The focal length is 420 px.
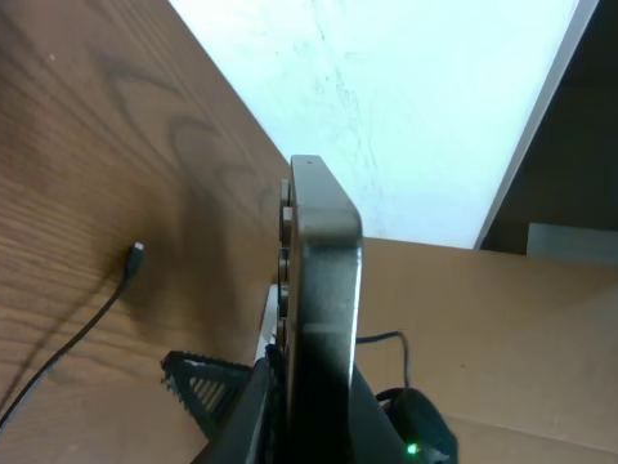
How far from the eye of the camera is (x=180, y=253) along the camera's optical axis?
46.5 centimetres

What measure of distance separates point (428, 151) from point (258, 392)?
562mm

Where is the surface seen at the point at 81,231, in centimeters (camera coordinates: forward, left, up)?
(33.5, 18.0, 0.1)

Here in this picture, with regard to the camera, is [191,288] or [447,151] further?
[447,151]

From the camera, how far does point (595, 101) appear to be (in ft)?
2.906

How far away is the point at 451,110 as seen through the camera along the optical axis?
1.566 ft

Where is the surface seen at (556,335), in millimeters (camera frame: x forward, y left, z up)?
(940, -569, -238)

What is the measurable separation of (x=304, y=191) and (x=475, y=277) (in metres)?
1.043

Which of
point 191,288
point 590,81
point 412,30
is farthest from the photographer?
point 590,81

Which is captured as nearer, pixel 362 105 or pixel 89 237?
pixel 89 237

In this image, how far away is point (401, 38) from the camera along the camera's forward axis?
1.255ft

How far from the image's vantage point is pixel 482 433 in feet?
3.051

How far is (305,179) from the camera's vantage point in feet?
0.306

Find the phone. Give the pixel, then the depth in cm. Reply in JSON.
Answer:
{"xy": [322, 297], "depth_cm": 6.8}

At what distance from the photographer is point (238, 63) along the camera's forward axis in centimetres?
47.4

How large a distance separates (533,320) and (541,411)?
20.0 centimetres

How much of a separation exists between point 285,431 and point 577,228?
1.129 meters

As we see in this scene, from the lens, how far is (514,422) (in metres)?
0.918
